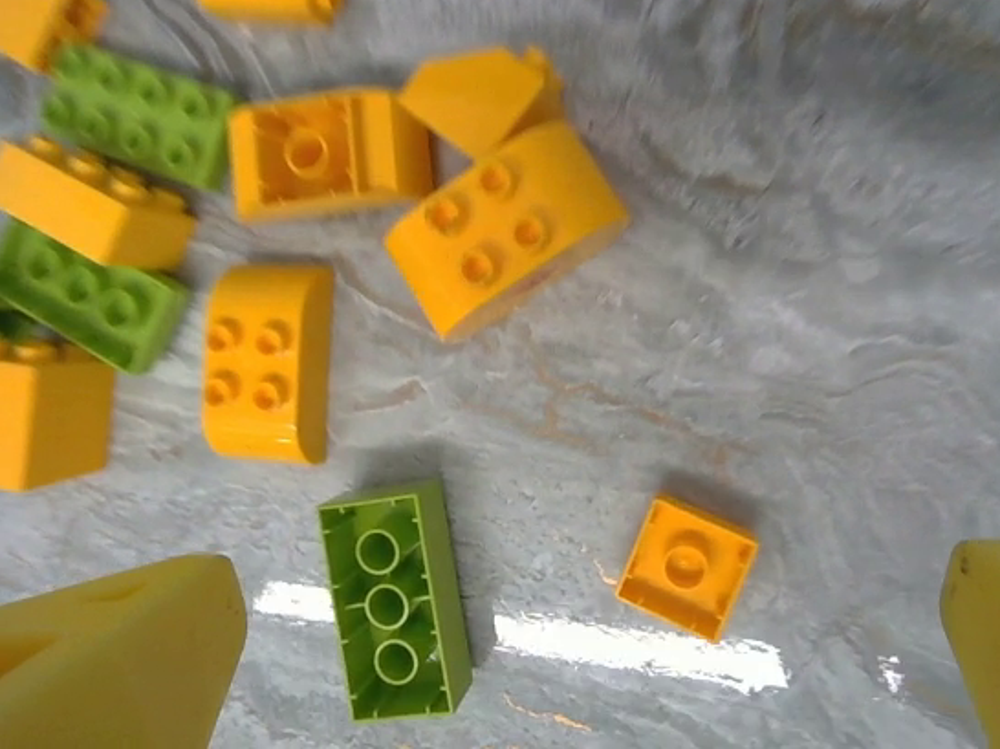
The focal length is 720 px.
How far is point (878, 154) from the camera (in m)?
0.206
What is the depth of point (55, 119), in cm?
23.0
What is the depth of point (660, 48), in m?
0.215
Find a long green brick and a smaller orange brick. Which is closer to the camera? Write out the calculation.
Long green brick: pixel (119, 314), depth ≈ 23.0 cm
Smaller orange brick: pixel (689, 561), depth ≈ 20.5 cm
Compare the depths: 20.5 < 23.0
Closer to the camera: smaller orange brick
